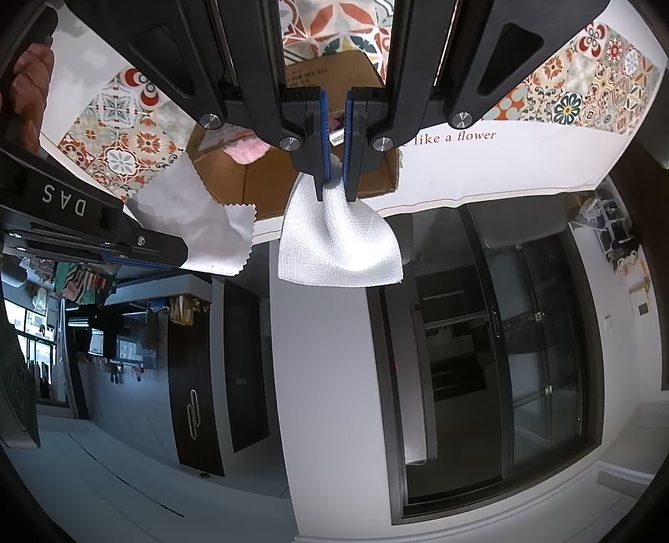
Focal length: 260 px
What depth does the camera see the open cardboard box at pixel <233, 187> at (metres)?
0.34 m
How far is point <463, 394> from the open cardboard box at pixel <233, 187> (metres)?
3.53 m
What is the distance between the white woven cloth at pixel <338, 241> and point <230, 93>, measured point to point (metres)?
0.09 m
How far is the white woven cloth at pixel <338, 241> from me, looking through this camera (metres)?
0.14 m
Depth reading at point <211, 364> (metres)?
2.22 m
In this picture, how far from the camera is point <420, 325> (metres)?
1.56 m
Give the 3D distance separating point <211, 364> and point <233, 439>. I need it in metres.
0.92 m
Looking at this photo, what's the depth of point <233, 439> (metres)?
2.14 m
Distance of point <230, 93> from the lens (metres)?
0.06 m
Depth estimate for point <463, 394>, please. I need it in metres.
2.73 m
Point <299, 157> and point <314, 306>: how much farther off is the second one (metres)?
1.36 m
